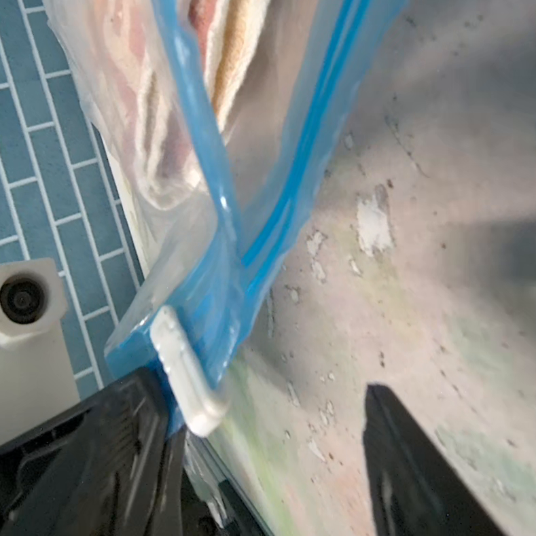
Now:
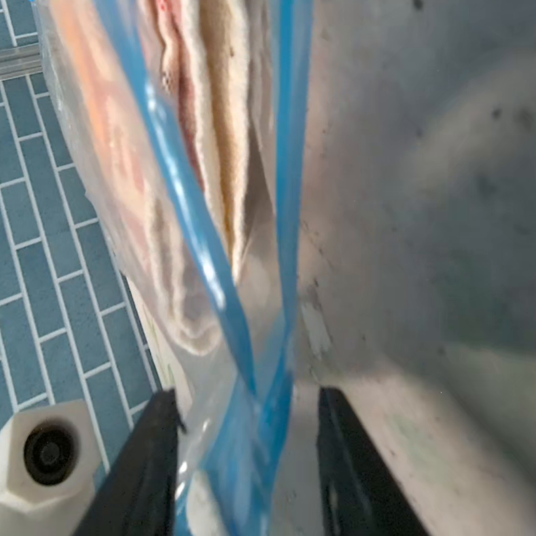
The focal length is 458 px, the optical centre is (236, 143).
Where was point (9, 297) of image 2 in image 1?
out of view
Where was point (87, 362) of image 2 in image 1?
[58, 211]
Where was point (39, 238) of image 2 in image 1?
[7, 83]
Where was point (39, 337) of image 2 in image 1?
[9, 183]
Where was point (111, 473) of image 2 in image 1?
on the gripper
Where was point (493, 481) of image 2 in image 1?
out of view
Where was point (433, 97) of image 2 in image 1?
out of view
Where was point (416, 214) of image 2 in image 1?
out of view
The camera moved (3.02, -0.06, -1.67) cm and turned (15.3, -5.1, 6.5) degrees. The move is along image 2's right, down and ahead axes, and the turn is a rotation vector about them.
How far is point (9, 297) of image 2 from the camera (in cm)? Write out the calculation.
Match in image 1: out of view, so can't triangulate
Estimated depth ~ 61.5 cm
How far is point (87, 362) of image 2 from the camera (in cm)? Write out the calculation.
Match in image 1: (58, 211)
Lens distortion: small, but non-square pixels can throw off triangulation
Estimated depth ~ 60.6 cm
